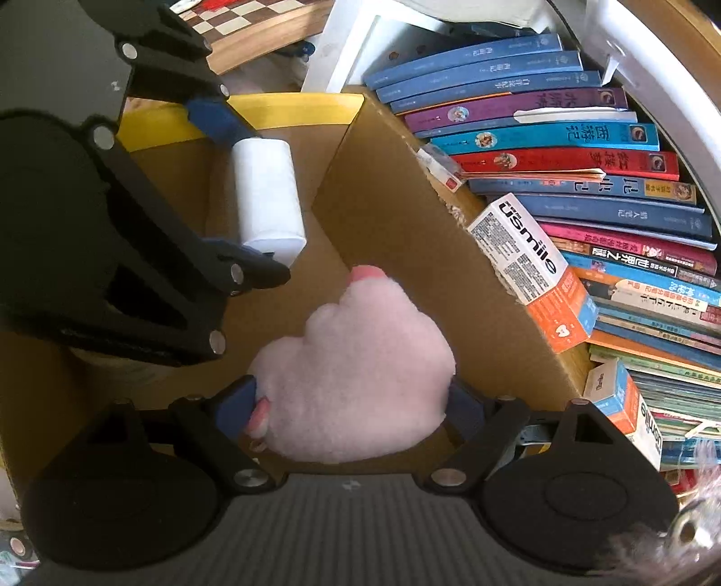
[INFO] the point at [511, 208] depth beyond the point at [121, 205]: 191 millimetres
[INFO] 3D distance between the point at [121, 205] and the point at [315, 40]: 379 millimetres
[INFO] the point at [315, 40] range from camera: 315 millimetres
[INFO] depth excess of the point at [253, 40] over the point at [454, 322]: 70 millimetres
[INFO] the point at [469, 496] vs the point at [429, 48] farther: the point at [429, 48]
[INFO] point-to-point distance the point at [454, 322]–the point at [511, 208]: 143 millimetres
